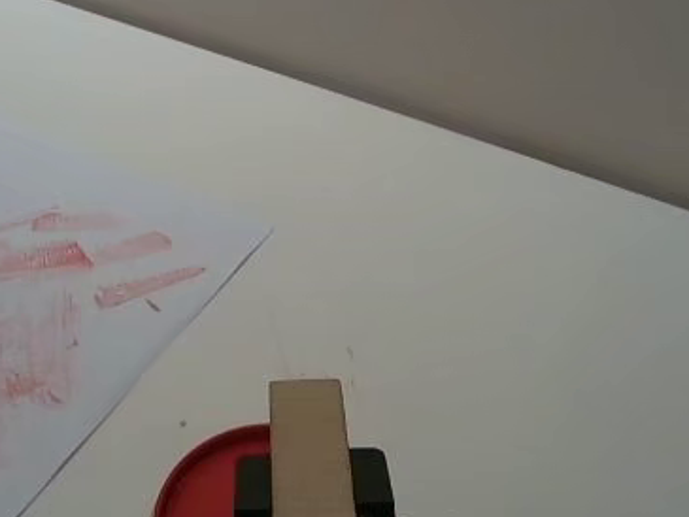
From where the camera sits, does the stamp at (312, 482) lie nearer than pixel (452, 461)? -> Yes.
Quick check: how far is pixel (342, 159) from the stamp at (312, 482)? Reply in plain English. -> Just about 210 mm.
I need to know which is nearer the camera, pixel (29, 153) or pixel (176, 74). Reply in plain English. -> Closer: pixel (29, 153)
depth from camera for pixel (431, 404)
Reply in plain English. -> Roughly 240 mm.
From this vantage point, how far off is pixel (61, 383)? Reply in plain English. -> It's about 222 mm away.
